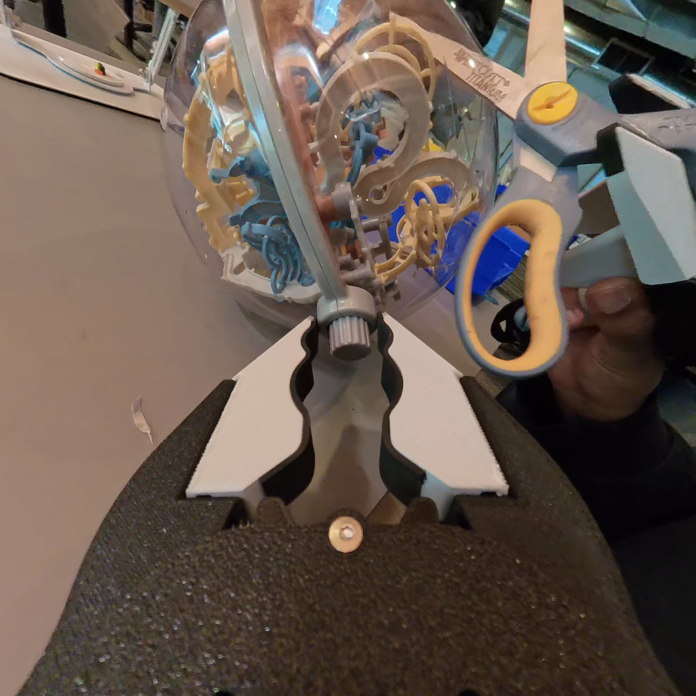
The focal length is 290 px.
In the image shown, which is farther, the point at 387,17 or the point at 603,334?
the point at 603,334

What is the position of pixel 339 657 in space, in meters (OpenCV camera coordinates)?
(-0.001, 0.041, 0.039)

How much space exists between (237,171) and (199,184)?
0.024 meters

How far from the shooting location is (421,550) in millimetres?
50

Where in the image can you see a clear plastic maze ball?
[331, 158]

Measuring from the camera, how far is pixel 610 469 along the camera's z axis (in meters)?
0.219

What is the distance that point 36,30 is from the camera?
409mm

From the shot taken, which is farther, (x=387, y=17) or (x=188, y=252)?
(x=188, y=252)

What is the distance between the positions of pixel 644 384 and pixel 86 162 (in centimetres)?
46.8

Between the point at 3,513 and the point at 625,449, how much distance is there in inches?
13.37

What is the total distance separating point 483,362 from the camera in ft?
0.393

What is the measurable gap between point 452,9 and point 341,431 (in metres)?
0.218

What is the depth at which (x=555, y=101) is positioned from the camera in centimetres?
11.6

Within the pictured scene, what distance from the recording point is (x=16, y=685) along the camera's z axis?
82 mm

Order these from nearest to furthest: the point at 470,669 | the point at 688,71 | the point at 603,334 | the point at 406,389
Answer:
1. the point at 470,669
2. the point at 406,389
3. the point at 603,334
4. the point at 688,71

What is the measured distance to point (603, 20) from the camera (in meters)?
3.537

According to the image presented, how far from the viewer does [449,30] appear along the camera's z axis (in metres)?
0.126

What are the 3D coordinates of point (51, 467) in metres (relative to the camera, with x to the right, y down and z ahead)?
(-0.118, 0.047, 0.116)
